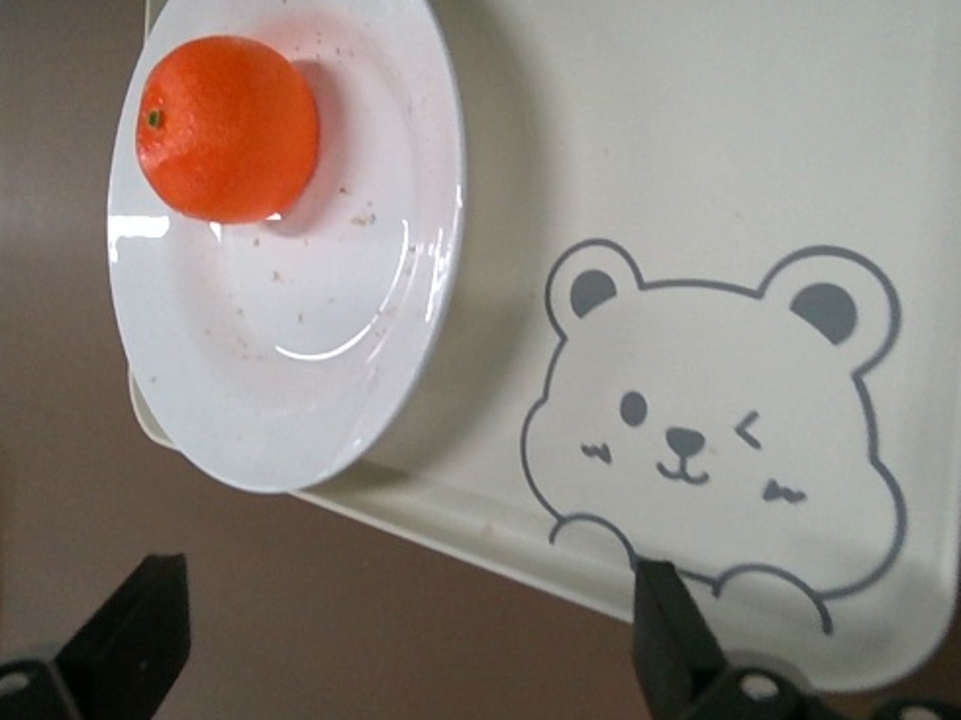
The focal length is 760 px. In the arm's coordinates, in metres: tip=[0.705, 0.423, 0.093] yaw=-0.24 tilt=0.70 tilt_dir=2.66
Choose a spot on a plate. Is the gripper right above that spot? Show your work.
Plate: pixel (277, 336)
Spot straight below the gripper: (622, 499)
Offset right in the image ≈ -0.168 m
Offset up in the image ≈ 0.052 m
Image right, in the arm's axes = (cos(yaw), sin(yaw)) = (cos(-0.24), sin(-0.24)) = (0.971, -0.238)
Image up, in the arm's axes = (-sin(yaw), cos(yaw)) = (0.238, 0.971)
Move = offset right × image right + offset up × image up = -0.168 × (0.971, -0.238) + 0.052 × (0.238, 0.971) = (-0.151, 0.090) m
Goal = tip + move = (0.705, 0.423) + (-0.151, 0.090) = (0.554, 0.513) m
Distance to move = √((-0.151)² + 0.090²) = 0.176 m
Lined up (within 0.02 m)? 0.176 ≥ 0.02, so no
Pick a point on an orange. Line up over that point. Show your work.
Orange: pixel (230, 120)
Spot straight below the gripper: (622, 499)
Offset right in the image ≈ -0.125 m
Offset up in the image ≈ 0.130 m
Image right, in the arm's axes = (cos(yaw), sin(yaw)) = (cos(-0.24), sin(-0.24)) = (0.971, -0.238)
Image up, in the arm's axes = (-sin(yaw), cos(yaw)) = (0.238, 0.971)
Move = offset right × image right + offset up × image up = -0.125 × (0.971, -0.238) + 0.130 × (0.238, 0.971) = (-0.090, 0.156) m
Goal = tip + move = (0.705, 0.423) + (-0.090, 0.156) = (0.615, 0.579) m
Distance to move = √((-0.090)² + 0.156²) = 0.180 m
Lined up before moving (within 0.02 m)? 0.180 ≥ 0.02, so no
